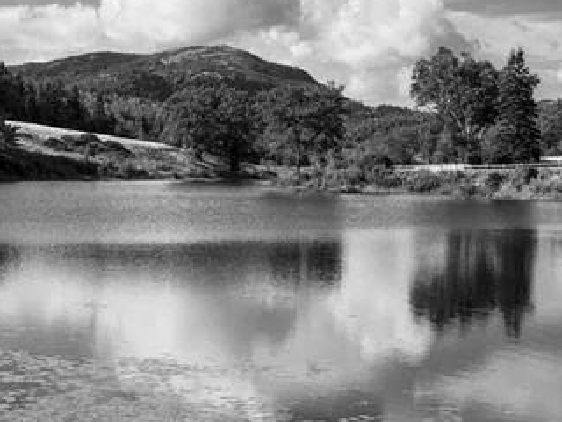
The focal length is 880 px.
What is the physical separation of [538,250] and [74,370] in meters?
30.2

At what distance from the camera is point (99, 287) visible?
29642 millimetres

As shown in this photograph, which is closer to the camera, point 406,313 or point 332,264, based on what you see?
point 406,313

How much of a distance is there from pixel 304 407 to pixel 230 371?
116 inches

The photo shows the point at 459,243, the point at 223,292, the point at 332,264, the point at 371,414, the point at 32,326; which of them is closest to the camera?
the point at 371,414

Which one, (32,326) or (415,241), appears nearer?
(32,326)

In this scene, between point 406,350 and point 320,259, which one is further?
point 320,259

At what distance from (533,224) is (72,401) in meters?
47.8

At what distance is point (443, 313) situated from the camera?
26664mm

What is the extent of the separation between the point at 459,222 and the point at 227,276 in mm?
30640

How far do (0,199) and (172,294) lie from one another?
2147 inches

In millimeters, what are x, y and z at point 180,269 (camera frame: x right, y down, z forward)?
(-3952, 2296, 34343)

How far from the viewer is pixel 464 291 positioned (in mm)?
30905

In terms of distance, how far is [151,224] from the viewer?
5484cm

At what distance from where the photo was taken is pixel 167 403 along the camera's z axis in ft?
53.8

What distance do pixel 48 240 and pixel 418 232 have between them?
843 inches

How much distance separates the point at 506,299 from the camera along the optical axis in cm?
2947

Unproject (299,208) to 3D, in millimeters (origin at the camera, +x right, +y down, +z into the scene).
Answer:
(1528, -227, 73578)

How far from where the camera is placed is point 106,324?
23.6 m

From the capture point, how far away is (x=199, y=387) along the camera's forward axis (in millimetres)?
17646

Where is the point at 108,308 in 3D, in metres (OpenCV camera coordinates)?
(-5.10, 2.87, 25.87)

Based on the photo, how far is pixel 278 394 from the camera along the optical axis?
1734 centimetres

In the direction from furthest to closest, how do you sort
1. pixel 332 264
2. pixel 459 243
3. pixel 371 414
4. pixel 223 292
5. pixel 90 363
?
pixel 459 243 → pixel 332 264 → pixel 223 292 → pixel 90 363 → pixel 371 414
